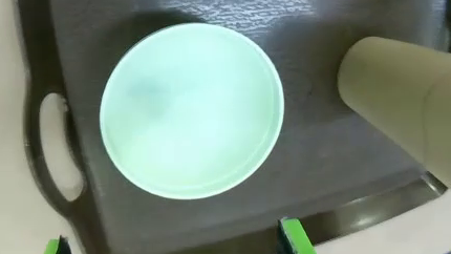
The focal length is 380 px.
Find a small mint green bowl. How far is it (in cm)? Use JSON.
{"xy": [191, 110], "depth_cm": 27.8}
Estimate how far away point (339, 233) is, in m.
0.341
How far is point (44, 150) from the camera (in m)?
0.255
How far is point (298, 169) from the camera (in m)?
0.328
